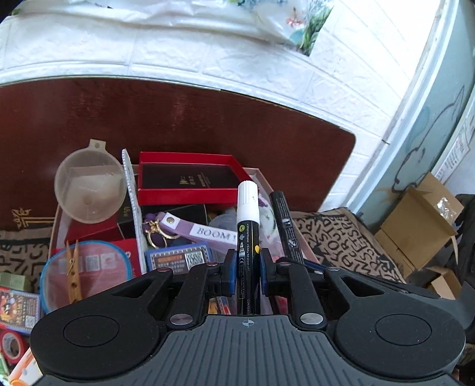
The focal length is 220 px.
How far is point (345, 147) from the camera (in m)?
0.472
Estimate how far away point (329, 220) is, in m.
0.556
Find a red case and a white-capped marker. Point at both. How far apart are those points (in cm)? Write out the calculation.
Red case: pixel (190, 181), depth ≈ 27.0 cm
White-capped marker: pixel (247, 219), depth ≈ 15.8 cm
Offset in the image plane ≈ 8.0 cm
Depth offset = 27.0 - 15.8 = 11.2 cm
Straight-line distance = sqrt(offset in the image plane^2 + depth offset^2) = sqrt(8.0^2 + 11.2^2) = 13.8 cm
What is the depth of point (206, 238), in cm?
20.7
